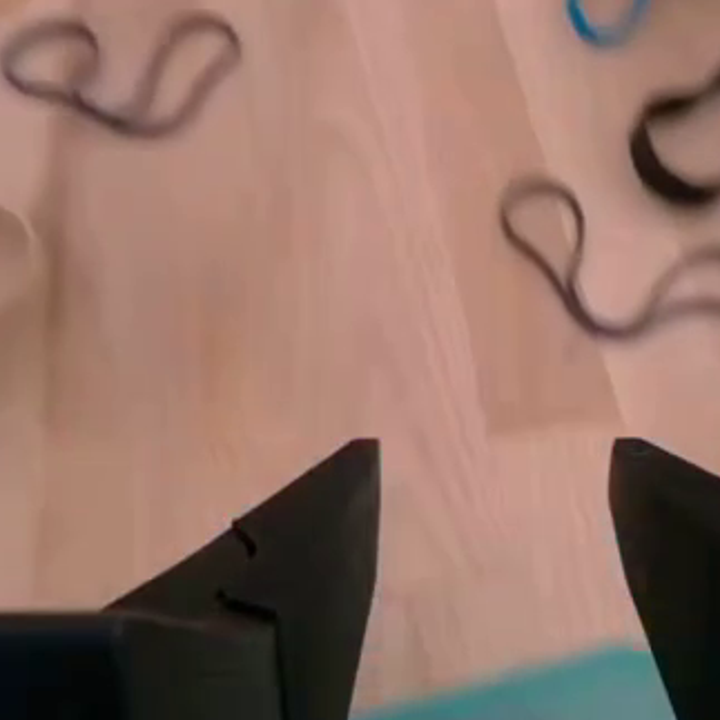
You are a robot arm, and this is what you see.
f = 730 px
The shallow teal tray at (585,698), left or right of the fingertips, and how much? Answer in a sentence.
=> Laterally, the shallow teal tray at (585,698) lies away from the gripper tips by 0.036 meters to the right.
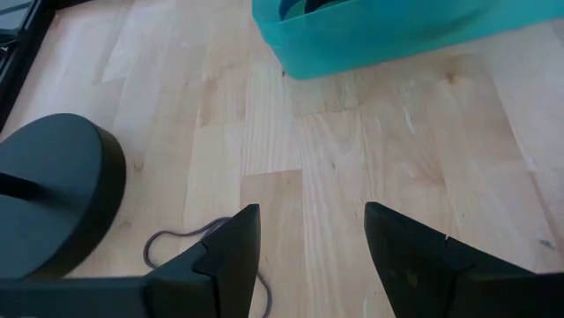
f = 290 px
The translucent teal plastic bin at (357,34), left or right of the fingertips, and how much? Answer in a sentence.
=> Laterally, the translucent teal plastic bin at (357,34) lies away from the gripper tips by 0.039 meters to the right.
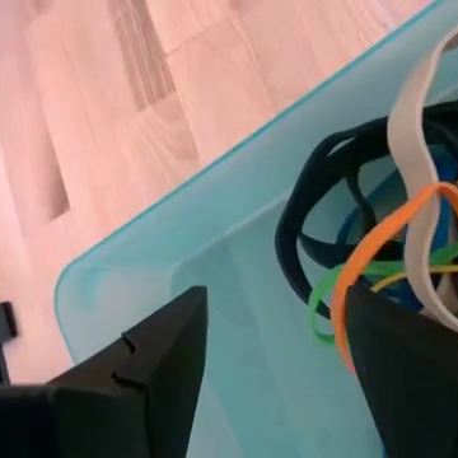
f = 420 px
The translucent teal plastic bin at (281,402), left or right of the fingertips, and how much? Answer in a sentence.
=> Laterally, the translucent teal plastic bin at (281,402) lies away from the gripper tips by 0.011 meters to the right.
